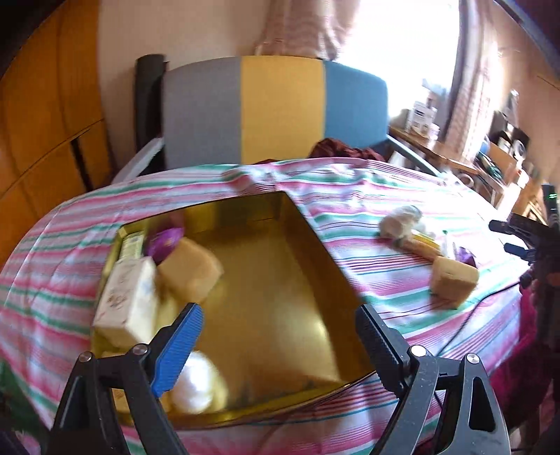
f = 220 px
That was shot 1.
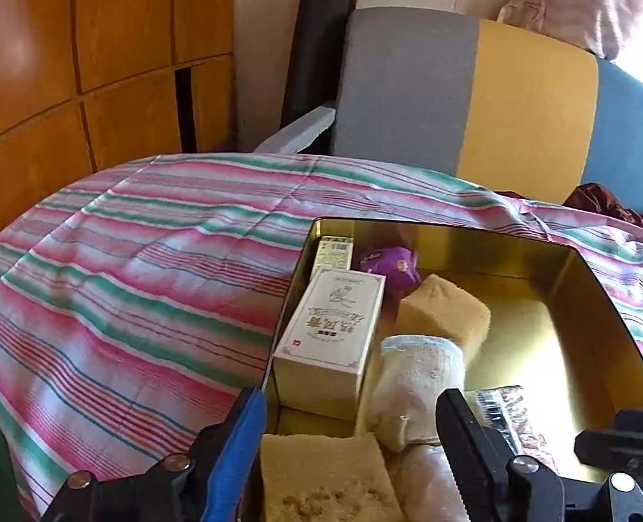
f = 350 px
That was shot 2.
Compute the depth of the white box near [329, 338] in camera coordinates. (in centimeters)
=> The white box near [329, 338] has a depth from the camera of 20.8 cm.
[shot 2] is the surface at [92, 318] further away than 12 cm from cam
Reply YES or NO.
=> YES
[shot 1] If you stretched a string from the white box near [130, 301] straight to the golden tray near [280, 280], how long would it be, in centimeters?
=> Between the white box near [130, 301] and the golden tray near [280, 280], the distance is 18.5 cm.
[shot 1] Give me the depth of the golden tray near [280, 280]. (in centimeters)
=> The depth of the golden tray near [280, 280] is 27.6 cm.
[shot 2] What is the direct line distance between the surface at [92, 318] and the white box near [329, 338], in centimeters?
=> The white box near [329, 338] lies at a distance from the surface at [92, 318] of about 24.7 cm.
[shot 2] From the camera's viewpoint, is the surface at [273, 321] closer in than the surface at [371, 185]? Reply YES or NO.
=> YES
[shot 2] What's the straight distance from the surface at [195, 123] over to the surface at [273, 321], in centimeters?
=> The segment joining the surface at [195, 123] and the surface at [273, 321] has a length of 101.1 cm.
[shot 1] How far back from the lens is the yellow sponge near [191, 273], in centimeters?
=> The yellow sponge near [191, 273] has a depth from the camera of 23.3 cm.
